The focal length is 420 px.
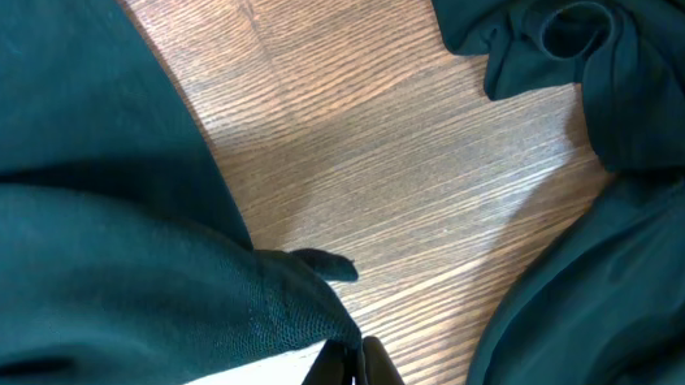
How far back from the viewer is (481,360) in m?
0.264

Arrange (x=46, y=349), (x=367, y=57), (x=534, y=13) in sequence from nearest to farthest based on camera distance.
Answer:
(x=534, y=13), (x=367, y=57), (x=46, y=349)

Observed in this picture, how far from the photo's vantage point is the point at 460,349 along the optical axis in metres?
0.281

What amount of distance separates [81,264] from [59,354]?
0.225 ft

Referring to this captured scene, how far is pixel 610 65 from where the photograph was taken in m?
0.229

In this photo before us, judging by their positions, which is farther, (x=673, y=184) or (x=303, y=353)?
(x=303, y=353)

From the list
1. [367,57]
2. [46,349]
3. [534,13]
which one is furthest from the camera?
[46,349]

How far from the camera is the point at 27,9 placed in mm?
250

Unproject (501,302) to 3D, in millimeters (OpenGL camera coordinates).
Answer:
(104, -72, -273)

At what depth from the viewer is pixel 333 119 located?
255mm

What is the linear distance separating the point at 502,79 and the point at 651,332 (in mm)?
194

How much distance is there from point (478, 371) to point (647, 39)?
215 mm

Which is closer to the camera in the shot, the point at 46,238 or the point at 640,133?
the point at 640,133

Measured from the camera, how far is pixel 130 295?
0.256 metres

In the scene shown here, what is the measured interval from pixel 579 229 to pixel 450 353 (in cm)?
11.6

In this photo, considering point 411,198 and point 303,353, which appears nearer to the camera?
point 411,198

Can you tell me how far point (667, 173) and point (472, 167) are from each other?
10.1 cm

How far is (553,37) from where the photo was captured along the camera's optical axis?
0.221 m

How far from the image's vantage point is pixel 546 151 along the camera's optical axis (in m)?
0.254

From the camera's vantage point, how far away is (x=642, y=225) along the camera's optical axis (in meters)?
0.230

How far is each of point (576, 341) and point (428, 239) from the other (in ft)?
0.386

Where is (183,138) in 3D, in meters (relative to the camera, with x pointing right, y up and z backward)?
(-0.097, 0.033, -0.261)

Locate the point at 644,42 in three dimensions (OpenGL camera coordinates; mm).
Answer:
(161, 80, -221)
